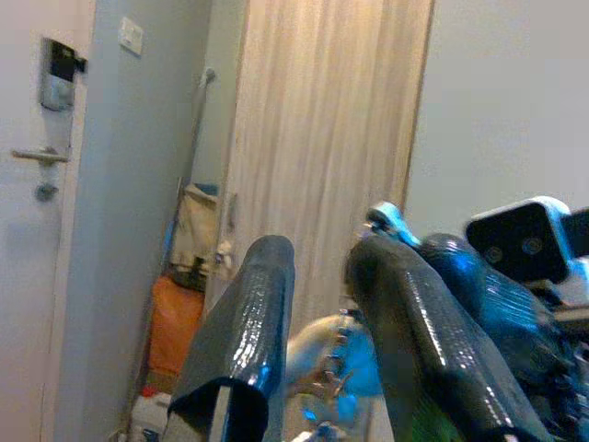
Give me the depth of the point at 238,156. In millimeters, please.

Approximately 1093 mm.

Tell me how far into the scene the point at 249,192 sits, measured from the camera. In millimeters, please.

Approximately 1072 mm.

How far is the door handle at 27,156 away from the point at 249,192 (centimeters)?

Approximately 56.4 cm.

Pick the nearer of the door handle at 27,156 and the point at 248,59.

The door handle at 27,156.

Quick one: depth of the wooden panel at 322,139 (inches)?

Approximately 39.0 in.

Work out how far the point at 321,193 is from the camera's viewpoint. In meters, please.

Approximately 0.984 m.

